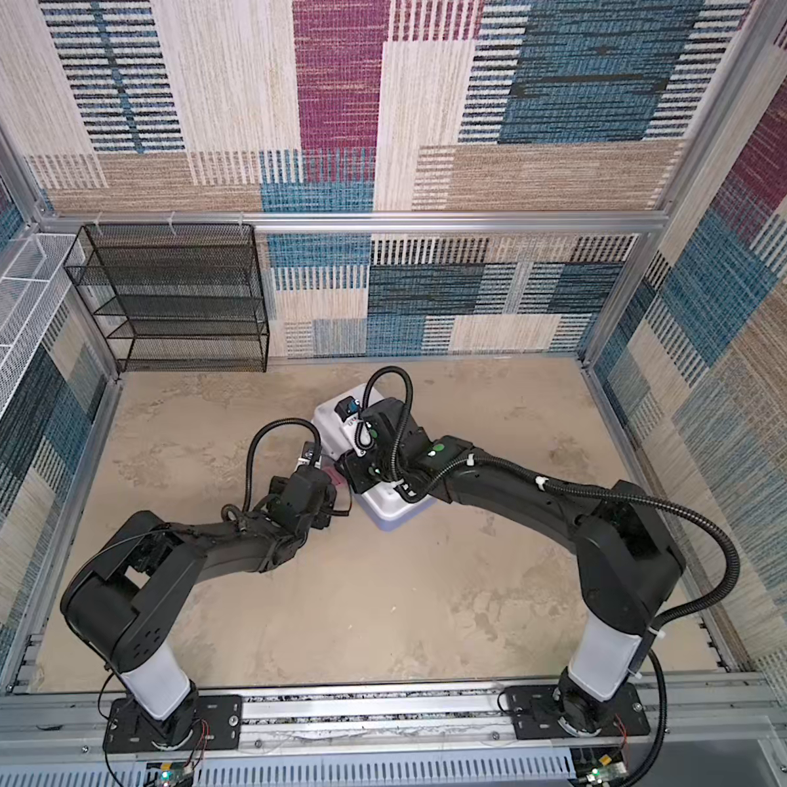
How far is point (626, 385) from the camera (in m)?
1.128
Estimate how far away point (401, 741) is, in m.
0.740
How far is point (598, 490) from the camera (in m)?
0.518
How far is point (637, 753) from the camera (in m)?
0.725
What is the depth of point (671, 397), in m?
0.982
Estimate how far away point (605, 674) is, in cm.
60.7
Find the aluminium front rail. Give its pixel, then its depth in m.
(377, 723), 0.764 m
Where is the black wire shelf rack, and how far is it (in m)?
(167, 297), 1.126 m
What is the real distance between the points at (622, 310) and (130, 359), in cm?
112.8
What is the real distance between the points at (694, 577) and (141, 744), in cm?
99.5
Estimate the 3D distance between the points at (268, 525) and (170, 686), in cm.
22.7
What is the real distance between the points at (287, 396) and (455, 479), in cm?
62.3
